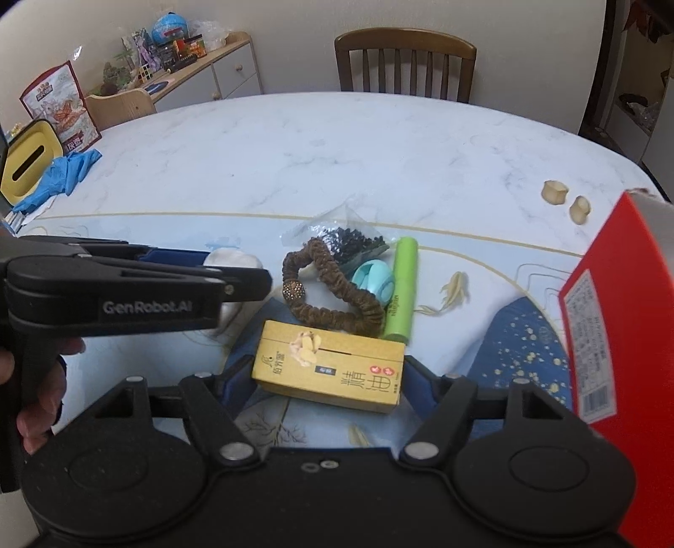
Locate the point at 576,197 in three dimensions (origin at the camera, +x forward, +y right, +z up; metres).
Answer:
(0.266, 0.280, 0.104)

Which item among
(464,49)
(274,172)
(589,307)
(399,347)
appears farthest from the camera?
(464,49)

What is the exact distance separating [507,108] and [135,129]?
3.876 feet

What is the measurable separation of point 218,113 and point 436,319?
1.560ft

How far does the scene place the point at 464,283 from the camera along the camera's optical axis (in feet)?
0.719

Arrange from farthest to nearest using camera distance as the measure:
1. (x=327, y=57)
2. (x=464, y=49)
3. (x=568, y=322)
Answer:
(x=327, y=57), (x=464, y=49), (x=568, y=322)

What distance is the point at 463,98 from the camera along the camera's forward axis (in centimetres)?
83.3

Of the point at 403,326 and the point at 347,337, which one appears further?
the point at 403,326

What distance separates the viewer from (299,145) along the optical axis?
0.347 meters

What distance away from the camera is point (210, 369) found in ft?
0.650

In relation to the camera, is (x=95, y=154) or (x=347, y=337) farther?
(x=95, y=154)

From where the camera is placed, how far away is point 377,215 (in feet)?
0.872

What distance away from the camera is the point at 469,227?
0.250 metres

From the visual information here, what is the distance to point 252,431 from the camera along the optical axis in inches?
6.81

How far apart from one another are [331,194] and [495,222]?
15.5cm

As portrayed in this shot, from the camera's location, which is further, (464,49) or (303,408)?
(464,49)

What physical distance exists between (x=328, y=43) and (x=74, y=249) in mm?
1106

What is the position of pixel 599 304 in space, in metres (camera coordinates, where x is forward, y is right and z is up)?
(0.143, 0.169, -0.010)

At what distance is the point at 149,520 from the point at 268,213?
0.270m

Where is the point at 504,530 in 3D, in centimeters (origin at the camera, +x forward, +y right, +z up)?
(3.3, 2.8, -3.9)

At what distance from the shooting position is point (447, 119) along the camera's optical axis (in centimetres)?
36.5

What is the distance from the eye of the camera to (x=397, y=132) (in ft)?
1.141

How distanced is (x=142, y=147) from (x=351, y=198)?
0.399 m
